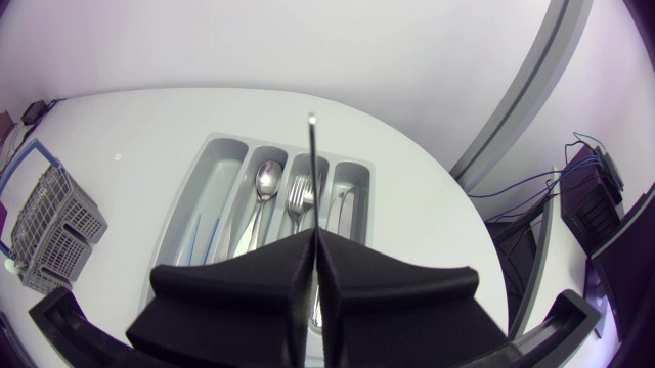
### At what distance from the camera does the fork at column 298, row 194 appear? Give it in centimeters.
about 36.5 centimeters

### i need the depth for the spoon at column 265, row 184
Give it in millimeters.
about 364 millimeters

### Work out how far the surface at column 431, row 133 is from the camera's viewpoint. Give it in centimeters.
about 65.9 centimeters

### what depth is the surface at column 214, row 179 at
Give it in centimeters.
about 38.1 centimeters

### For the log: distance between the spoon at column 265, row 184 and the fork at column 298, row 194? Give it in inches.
about 2.2 inches

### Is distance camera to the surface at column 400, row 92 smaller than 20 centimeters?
no

